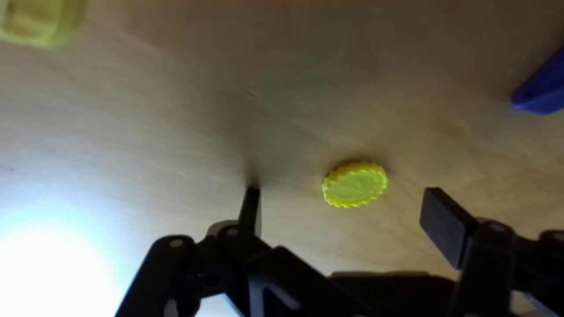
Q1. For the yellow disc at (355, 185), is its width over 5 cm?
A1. No.

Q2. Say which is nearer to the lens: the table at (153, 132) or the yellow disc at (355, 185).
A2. The table.

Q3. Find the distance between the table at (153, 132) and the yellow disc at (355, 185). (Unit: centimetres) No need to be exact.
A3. 9 cm.

